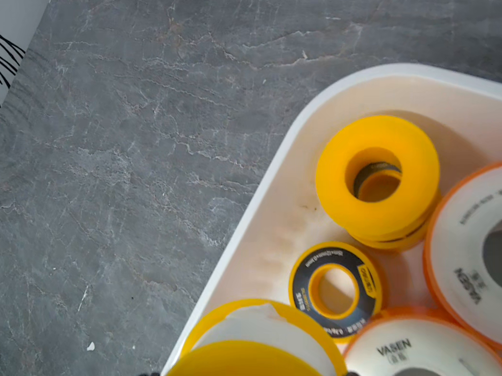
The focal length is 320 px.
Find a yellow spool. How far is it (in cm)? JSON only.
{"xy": [376, 178], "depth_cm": 18.5}
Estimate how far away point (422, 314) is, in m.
0.134
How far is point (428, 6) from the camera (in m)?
0.206
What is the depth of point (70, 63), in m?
0.398
